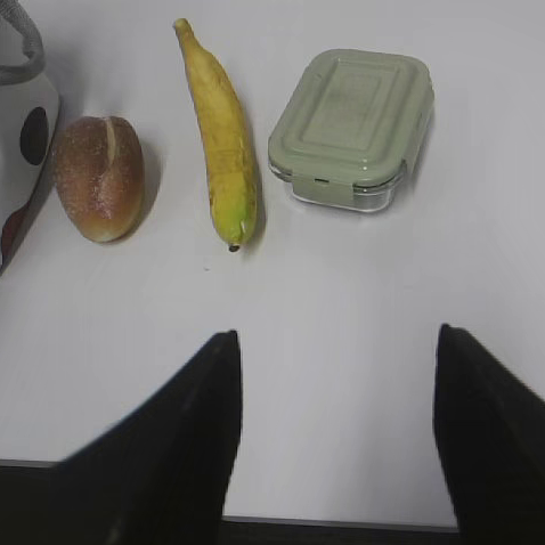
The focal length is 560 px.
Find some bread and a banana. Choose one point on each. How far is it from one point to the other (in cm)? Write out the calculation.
Bread: pixel (97, 153), depth ≈ 42.0 cm
Banana: pixel (224, 133), depth ≈ 45.8 cm
Offset across the image ≈ 8.9 cm
Depth offset = 45.8 - 42.0 = 3.8 cm
Total distance = √(offset across the image² + depth offset²) = √(8.9² + 3.8²) = 9.7 cm
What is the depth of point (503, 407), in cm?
8.6
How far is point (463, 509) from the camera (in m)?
0.10
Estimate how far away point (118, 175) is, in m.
0.42
